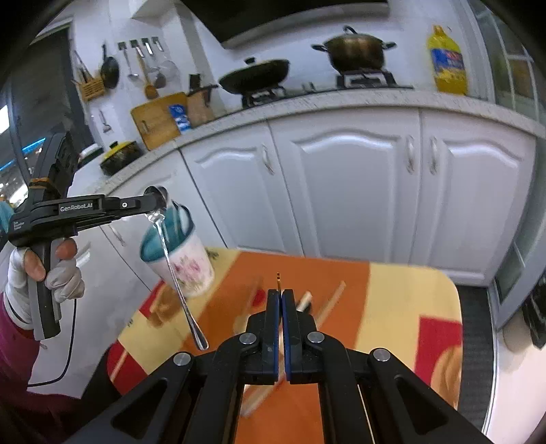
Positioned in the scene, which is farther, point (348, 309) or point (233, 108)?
point (233, 108)

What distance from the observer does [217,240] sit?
3.564 ft

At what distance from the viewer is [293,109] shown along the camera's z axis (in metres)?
0.49

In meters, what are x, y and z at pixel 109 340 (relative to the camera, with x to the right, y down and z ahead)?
(-0.636, 0.375, 0.556)

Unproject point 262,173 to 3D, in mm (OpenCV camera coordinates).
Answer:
(-44, -244, 715)

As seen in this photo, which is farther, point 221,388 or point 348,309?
point 348,309

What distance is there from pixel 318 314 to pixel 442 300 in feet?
0.63

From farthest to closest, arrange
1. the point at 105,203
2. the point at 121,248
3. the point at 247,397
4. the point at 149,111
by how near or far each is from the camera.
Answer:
1. the point at 149,111
2. the point at 121,248
3. the point at 247,397
4. the point at 105,203

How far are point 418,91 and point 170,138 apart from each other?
116.5 centimetres

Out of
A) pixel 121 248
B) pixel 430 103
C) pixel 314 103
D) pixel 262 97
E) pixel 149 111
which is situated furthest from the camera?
pixel 149 111

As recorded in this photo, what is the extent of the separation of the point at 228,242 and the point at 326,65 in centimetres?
109.1

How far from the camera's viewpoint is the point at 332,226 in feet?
2.46

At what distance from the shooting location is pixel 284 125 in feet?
1.83

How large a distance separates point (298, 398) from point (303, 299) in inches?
5.87

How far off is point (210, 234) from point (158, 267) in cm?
74.2

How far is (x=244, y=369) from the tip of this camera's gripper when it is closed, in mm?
67

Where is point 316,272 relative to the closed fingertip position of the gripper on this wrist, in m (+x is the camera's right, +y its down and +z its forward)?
(0.069, 0.013, 0.217)

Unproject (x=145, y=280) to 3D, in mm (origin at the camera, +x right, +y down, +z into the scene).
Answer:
(-519, 153, 720)

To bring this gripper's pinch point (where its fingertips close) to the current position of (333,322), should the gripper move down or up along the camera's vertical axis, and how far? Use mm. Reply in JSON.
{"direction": "down", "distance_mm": 73}

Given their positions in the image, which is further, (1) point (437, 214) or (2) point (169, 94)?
(2) point (169, 94)

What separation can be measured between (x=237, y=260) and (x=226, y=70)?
4.016ft

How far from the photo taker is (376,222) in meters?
0.65

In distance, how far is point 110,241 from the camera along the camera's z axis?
57.5 centimetres

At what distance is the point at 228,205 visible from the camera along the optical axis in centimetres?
91.1

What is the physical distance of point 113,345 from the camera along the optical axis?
315mm

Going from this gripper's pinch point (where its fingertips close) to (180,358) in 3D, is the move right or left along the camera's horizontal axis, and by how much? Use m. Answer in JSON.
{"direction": "left", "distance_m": 0.034}

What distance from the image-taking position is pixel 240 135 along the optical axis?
2.089 feet
